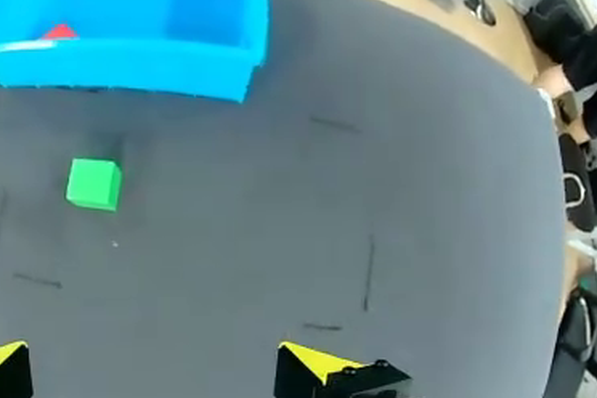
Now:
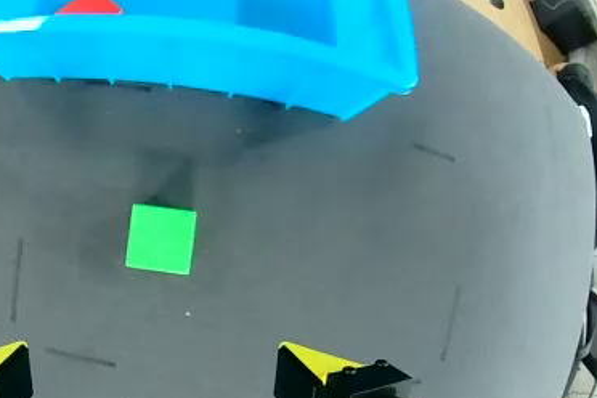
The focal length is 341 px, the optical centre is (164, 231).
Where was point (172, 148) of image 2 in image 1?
[111, 129]
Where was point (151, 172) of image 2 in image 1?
[97, 146]
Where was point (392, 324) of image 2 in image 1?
[299, 268]
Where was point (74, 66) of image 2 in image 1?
[47, 76]
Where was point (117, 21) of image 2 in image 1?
[64, 43]
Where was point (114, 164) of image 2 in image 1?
[72, 141]
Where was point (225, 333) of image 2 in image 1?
[145, 262]
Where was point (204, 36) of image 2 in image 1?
[113, 47]
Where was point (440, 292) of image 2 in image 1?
[351, 243]
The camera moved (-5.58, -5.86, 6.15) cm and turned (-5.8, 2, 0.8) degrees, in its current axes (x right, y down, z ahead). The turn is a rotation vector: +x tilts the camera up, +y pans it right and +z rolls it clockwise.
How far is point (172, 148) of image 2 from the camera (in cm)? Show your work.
Same point in image 1: (111, 129)
Lens distortion: small
Without the rotation = (111, 129) rotated by (5.8, -2, -0.8) degrees = (95, 90)
Parallax in x = 95 - 172 = -77 px
Pixels from centre = 95 - 164 = -69 px
Depth = (focal length · move right - pixels from centre · move ahead) / parallax = (341 · (-5.58) - (-69) · 6.15) / (-77) = (-1902.78 - (-424.35)) / (-77) = -1478.43 / (-77) = 19.2 cm
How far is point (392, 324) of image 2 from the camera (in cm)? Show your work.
Same point in image 1: (299, 268)
Lens distortion: too large to triangulate
Depth by eye ≈ 17.7 cm
